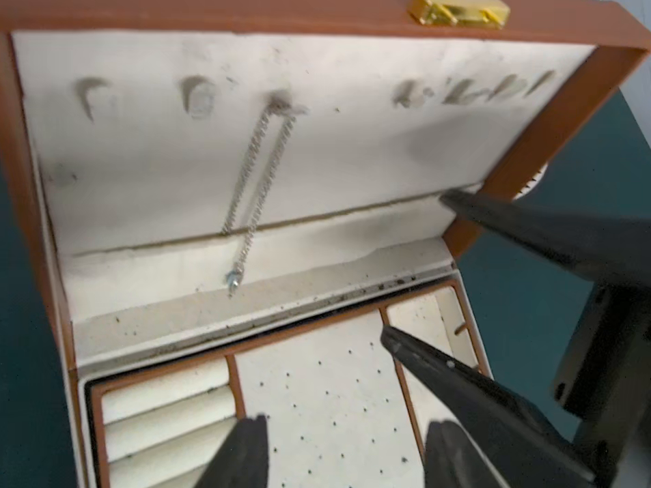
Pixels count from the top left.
Q: Which is nearer in depth, the point at (403, 209) or the point at (113, 449)? Reply in plain English.
A: The point at (113, 449), by the look of it.
Q: I'd like the distance from the camera to the point at (84, 291). [cm] Reply in plain English.
A: I'd estimate 19.4 centimetres.
Q: How much distance separates the camera from the point at (565, 67)? [cm] Reply in plain English.
A: 19.2 centimetres, roughly.
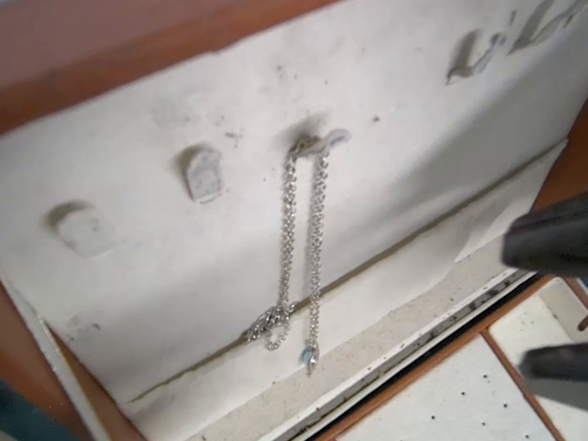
Q: Which is nearer in depth, the point at (223, 316) or the point at (475, 215)? Reply in plain English.
A: The point at (223, 316), by the look of it.
Q: I'd like the distance from the camera to the point at (5, 253). [cm] Reply in plain English.
A: I'd estimate 7.7 centimetres.
Q: How much distance separates the camera from the point at (488, 361)? [cm] Reply in plain English.
A: 21.3 centimetres, roughly.
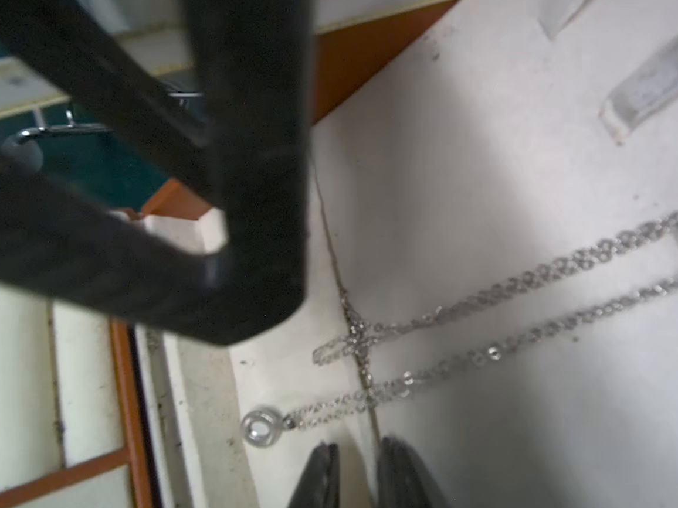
Q: Which is nearer in depth, the point at (543, 212) or the point at (192, 488)? Reply in plain English.
A: The point at (543, 212), by the look of it.
Q: I'd like the distance from the camera to the point at (518, 340). [cm] Reply in plain English.
A: I'd estimate 8.6 centimetres.
Q: How much distance separates the camera from the point at (379, 439)? [cm] Reply in plain English.
A: 10.4 centimetres, roughly.
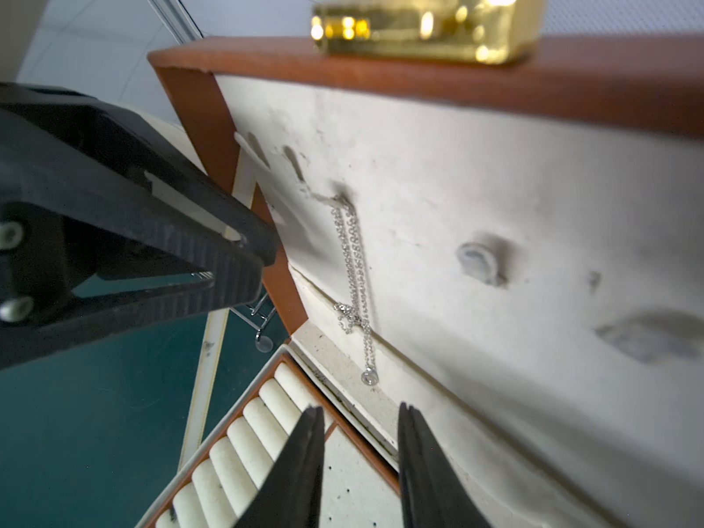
Q: Which is nearer in depth, the point at (307, 397) or the small hook at pixel (339, 198)? Reply in plain English.
A: The small hook at pixel (339, 198), by the look of it.
Q: I'd like the distance from the camera to the point at (225, 103). [cm] Reply in plain English.
A: I'd estimate 12.6 centimetres.
Q: How much distance separates the camera from the point at (467, 225)? [cm] Reply in plain English.
A: 6.8 centimetres, roughly.
